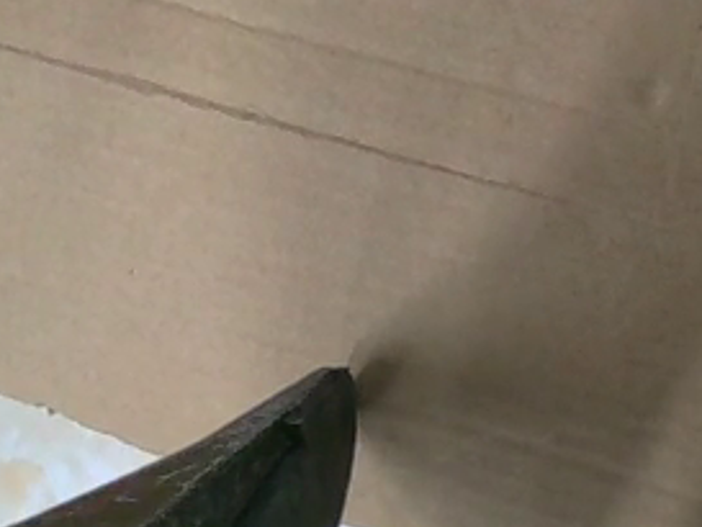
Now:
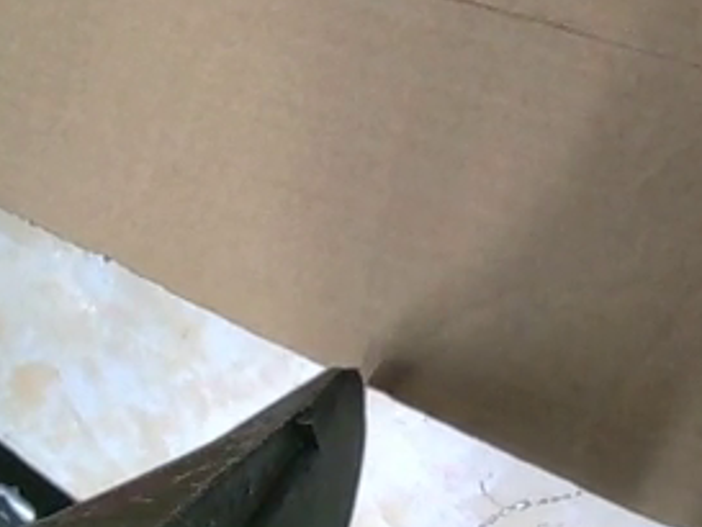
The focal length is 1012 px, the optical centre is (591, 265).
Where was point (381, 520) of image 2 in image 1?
out of view
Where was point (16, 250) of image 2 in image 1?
hidden
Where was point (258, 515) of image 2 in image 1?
on the gripper
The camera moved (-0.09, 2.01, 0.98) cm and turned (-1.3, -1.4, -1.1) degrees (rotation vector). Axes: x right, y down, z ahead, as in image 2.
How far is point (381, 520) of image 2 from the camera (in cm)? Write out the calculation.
Match in image 1: out of view, so can't triangulate
Depth ≈ 26.6 cm
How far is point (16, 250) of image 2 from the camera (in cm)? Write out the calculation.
Match in image 1: hidden, so can't triangulate
Depth ≈ 29.3 cm
